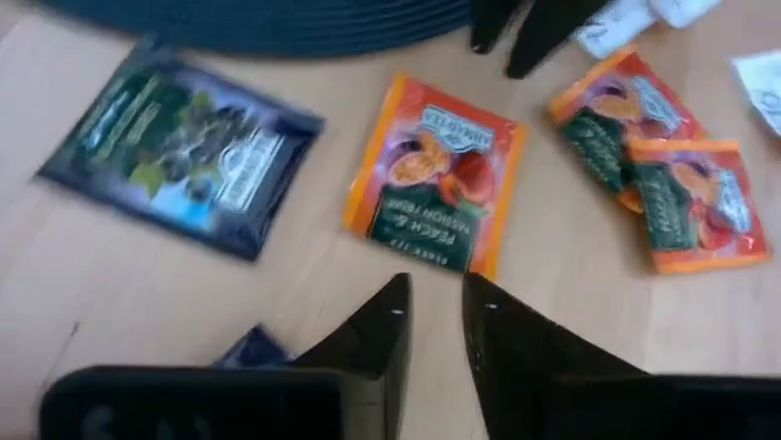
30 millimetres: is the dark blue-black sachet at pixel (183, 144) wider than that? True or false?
true
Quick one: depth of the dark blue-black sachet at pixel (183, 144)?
approximately 14.5 centimetres
